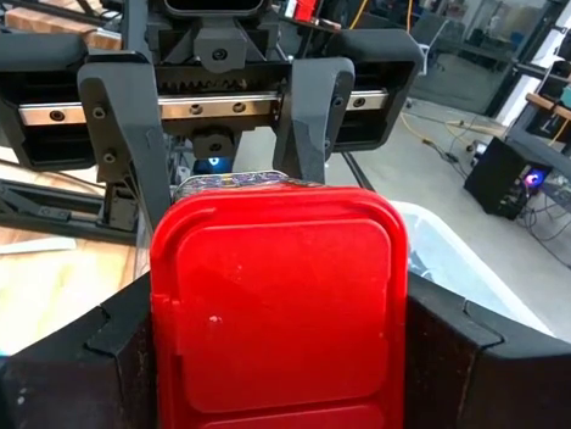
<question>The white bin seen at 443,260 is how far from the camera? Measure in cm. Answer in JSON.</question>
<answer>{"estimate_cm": 44}</answer>
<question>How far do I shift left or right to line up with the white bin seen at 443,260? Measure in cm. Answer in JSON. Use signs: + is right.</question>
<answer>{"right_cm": 22}</answer>
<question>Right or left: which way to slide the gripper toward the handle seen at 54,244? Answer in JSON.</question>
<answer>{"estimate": "left"}</answer>
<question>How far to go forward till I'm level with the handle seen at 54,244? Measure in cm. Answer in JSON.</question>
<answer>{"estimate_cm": 33}</answer>
